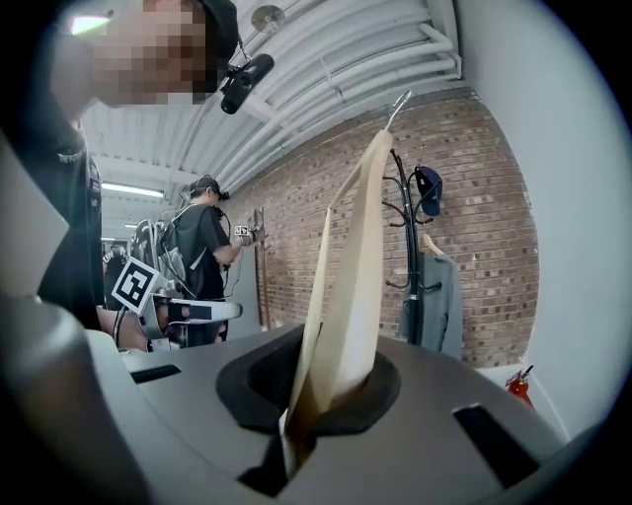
Q: distance from camera to the point at (420, 131)? Reply in plain English.
A: In camera coordinates, the point at (420, 131) has a depth of 0.820 metres.
Q: Any black coat rack in view? True or false?
A: True
Q: Check whether the point at (260, 272) lies at a greater depth than the dark cap at pixel (429, 190). True or false?
A: True
Q: Is the grey shirt farther from the camera than the point at (186, 253), or is it the other way around? Reply in plain English.
A: Of the grey shirt and the point at (186, 253), the one with the larger depth is the point at (186, 253).
